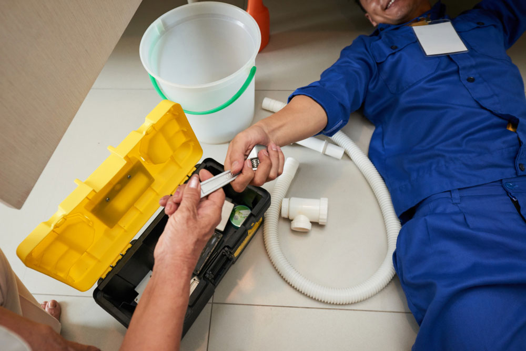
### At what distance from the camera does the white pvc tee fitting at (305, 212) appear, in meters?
roughly 0.884 meters

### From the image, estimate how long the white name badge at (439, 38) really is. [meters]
roughly 0.117 meters

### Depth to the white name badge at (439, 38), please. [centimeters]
roughly 87.3 centimeters

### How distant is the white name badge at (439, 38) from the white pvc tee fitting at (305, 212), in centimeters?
roughly 44.8 centimeters

